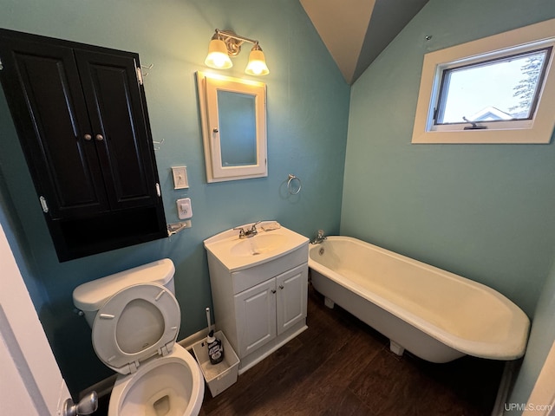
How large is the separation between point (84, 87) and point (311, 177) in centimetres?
167

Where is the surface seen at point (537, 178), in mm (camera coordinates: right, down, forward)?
(1582, -177, 1346)

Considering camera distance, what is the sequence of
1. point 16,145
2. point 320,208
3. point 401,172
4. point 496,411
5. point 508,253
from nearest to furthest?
point 16,145, point 496,411, point 508,253, point 401,172, point 320,208

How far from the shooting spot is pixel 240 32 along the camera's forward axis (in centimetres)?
143

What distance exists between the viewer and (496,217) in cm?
152

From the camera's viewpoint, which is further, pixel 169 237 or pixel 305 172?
pixel 305 172

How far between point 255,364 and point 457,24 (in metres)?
2.71

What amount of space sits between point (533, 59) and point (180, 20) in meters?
2.09

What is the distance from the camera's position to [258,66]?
1.38 m

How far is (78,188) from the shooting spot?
0.95m

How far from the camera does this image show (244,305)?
1407 millimetres

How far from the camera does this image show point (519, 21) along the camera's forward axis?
1.28 m

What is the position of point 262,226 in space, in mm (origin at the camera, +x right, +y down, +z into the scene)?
(-127, 156, 1848)

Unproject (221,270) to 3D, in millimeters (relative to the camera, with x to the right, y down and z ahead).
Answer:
(-362, 407, 1431)

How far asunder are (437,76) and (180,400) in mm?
2651

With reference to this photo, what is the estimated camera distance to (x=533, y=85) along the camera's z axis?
1.36 metres

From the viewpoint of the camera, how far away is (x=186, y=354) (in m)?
1.20

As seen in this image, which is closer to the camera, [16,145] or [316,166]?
[16,145]

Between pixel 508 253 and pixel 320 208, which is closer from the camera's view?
pixel 508 253

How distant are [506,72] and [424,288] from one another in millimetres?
1632

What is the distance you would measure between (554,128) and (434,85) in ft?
2.41

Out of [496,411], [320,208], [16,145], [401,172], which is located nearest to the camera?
[16,145]

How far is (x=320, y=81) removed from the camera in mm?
1936
